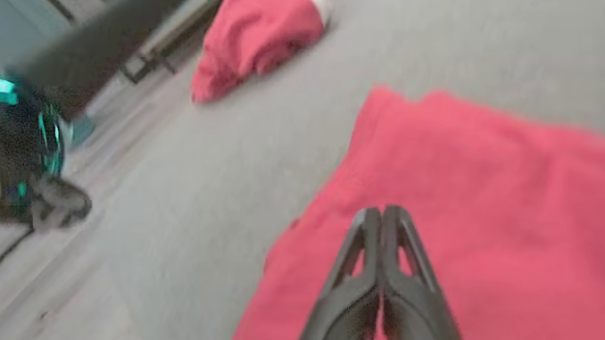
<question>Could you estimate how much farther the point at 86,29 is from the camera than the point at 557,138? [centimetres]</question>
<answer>2.6 centimetres</answer>
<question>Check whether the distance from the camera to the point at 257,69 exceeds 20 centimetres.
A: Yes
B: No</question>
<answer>A</answer>
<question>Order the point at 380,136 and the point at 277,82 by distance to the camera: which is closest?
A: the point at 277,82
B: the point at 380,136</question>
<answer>B</answer>
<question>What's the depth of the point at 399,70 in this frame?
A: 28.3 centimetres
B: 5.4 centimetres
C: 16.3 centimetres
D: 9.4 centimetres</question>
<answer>A</answer>
